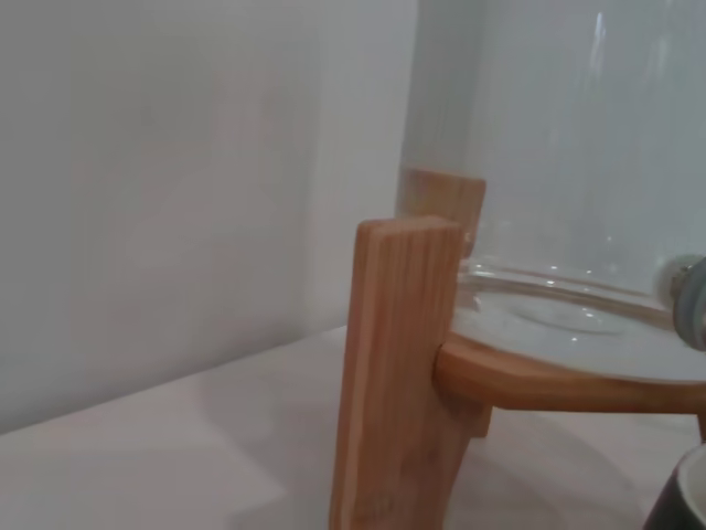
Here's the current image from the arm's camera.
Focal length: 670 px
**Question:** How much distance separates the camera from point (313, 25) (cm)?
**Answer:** 41.1 cm.

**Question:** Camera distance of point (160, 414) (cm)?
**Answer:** 36.0 cm.

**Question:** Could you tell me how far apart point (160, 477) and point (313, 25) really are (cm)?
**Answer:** 27.1 cm.

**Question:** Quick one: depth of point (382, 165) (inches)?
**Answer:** 19.9 in.

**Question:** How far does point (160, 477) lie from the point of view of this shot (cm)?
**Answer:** 31.1 cm.

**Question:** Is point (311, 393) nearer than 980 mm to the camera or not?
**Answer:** Yes.

